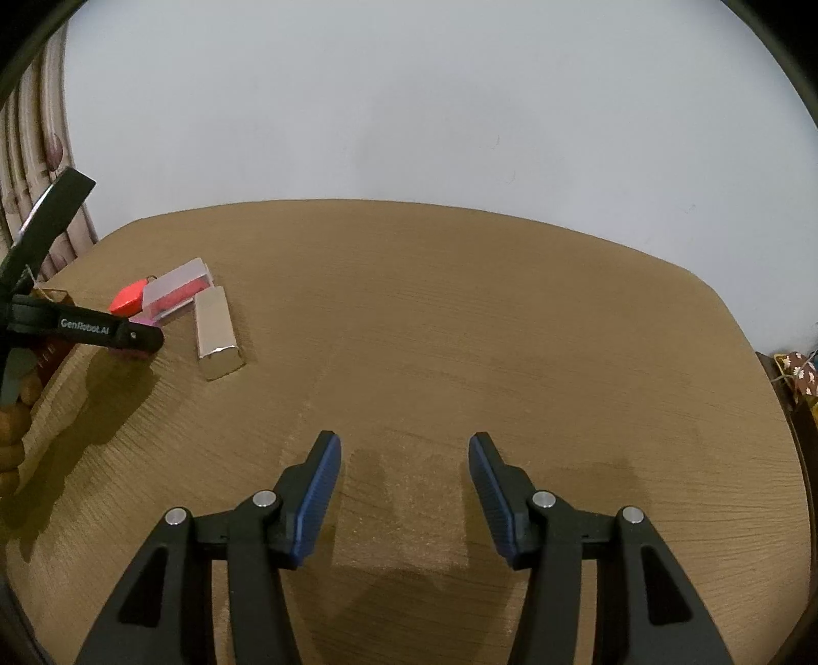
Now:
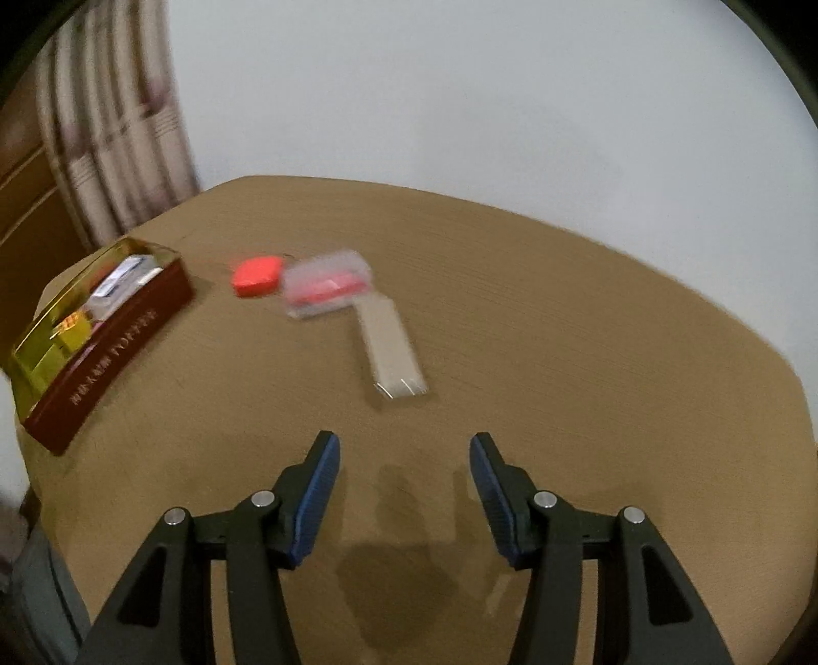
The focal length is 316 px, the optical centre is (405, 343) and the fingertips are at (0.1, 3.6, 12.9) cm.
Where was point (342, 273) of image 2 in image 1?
[190, 278]
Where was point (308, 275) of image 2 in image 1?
[161, 287]
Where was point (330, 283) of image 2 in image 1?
[178, 289]
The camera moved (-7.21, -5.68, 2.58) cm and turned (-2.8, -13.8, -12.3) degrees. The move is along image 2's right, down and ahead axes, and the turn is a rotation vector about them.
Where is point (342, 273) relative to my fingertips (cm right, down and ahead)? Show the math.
Same point in image 1: (190, 278)
Lens distortion: too large to triangulate
Depth ~ 24.3 cm
Right of the camera ~ -5.0 cm
Down from the camera ~ -5.5 cm
From the fingertips = (right, down, depth) - fingertips = (-5.0, -5.5, 24.3) - (0.1, 3.6, 12.9) = (-5.1, -9.1, 11.4) cm
Between the fingers? no
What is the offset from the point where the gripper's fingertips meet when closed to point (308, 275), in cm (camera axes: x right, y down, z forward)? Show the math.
Same point in image 1: (161, 287)
Lens distortion: too large to triangulate
Depth ~ 24.3 cm
Right of the camera ~ -7.9 cm
Down from the camera ~ -5.5 cm
From the fingertips = (right, down, depth) - fingertips = (-7.9, -5.5, 24.3) - (0.1, 3.6, 12.9) = (-8.0, -9.1, 11.4) cm
Between the fingers? no
